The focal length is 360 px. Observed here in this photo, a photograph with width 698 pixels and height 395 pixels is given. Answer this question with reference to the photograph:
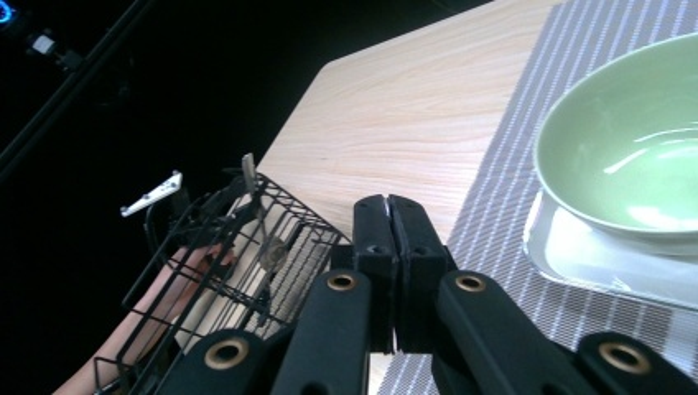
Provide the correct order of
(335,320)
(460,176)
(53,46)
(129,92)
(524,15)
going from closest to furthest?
1. (335,320)
2. (460,176)
3. (524,15)
4. (53,46)
5. (129,92)

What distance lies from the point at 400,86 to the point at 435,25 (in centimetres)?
12.0

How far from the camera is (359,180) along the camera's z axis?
1.489 feet

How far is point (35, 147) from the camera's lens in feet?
3.039

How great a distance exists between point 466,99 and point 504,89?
43 mm

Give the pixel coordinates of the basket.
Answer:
[239,247]

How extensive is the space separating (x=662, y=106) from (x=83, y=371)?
2.109ft

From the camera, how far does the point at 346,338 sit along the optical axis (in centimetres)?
5.7

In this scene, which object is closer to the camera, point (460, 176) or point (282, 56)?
point (460, 176)

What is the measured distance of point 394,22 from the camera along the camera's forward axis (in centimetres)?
160.8

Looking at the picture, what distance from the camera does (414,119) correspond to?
1.467 feet

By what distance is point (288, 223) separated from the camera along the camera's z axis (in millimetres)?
517

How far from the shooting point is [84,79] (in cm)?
94.9

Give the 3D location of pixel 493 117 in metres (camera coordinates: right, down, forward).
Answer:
(0.145, -0.081, 0.355)

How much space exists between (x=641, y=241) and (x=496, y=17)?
37.3 cm

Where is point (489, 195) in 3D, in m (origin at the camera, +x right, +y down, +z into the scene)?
(0.123, -0.003, 0.307)

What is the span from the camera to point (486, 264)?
0.902ft

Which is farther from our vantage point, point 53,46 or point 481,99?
point 53,46
